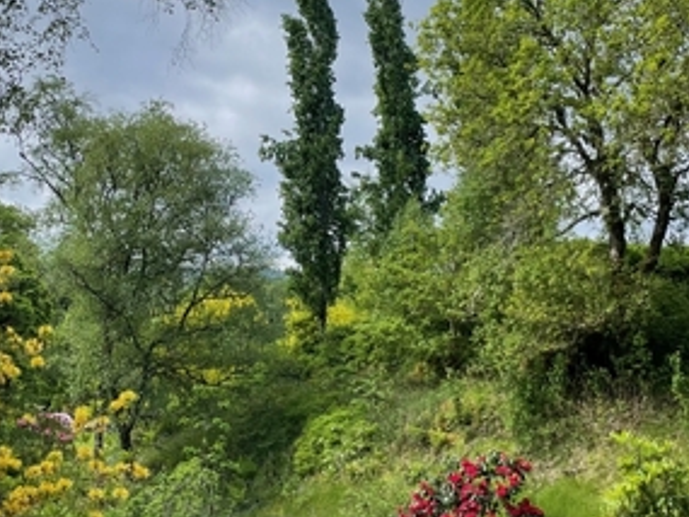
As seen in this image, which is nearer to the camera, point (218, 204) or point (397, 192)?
point (218, 204)

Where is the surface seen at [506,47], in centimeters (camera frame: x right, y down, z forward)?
(312, -412, 1678)

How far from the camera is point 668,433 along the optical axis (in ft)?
46.2

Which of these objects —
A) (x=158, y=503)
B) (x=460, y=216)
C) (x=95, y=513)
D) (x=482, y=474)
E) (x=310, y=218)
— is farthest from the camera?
(x=310, y=218)

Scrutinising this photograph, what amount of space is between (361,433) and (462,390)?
2.45 meters

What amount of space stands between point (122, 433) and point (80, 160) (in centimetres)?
750

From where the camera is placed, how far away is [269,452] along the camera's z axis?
2064cm

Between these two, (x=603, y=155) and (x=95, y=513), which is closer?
(x=95, y=513)

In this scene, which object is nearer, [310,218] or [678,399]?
[678,399]

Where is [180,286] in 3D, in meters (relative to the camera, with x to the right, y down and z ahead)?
(-4.36, 0.74, 21.83)

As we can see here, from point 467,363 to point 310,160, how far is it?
387 inches

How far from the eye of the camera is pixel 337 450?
61.2 feet

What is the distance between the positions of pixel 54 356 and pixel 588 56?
569 inches

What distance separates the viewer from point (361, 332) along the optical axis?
2158cm

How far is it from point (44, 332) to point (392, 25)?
23063mm

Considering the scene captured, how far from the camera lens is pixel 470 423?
17.3 m

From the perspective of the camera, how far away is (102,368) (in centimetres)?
2032

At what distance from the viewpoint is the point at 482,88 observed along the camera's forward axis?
16.5 metres

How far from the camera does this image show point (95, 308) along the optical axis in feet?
67.8

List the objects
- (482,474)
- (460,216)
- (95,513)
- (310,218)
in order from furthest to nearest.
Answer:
(310,218)
(460,216)
(482,474)
(95,513)

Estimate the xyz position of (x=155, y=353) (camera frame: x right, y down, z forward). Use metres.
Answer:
(-4.86, 2.46, 21.15)

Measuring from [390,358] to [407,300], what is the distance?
1656 millimetres

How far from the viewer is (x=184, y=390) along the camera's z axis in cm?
2164
